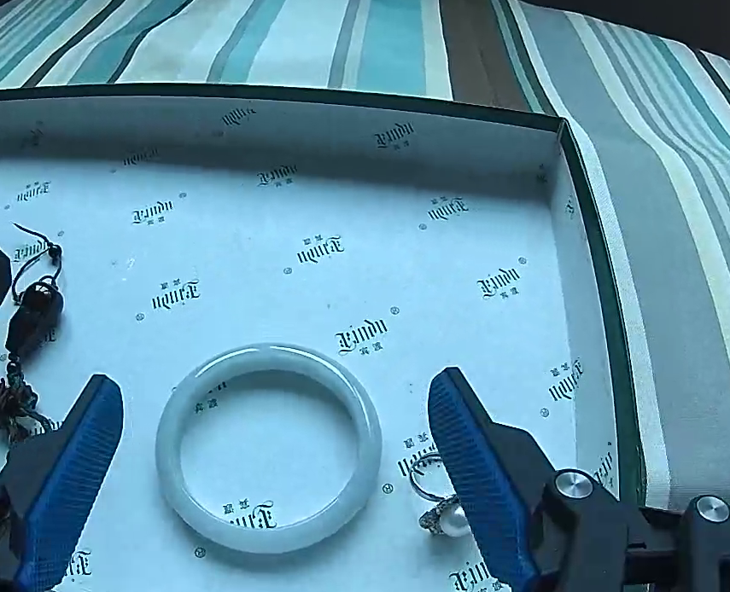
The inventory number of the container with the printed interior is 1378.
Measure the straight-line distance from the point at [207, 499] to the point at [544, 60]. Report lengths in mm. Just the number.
367
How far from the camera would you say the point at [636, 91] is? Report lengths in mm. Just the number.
339
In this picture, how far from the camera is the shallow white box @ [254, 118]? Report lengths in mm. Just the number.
228
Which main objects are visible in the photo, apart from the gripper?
A pale bangle, a ring with a pearl-like bead, a dark corded ornament, a box and striped fabric.
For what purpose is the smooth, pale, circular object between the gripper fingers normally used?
Wearing on the wrist as jewellery.
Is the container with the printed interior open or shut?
The container is open.
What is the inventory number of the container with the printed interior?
The inventory number of the container is 1378.
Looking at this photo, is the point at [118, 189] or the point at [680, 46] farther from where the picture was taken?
point at [680, 46]
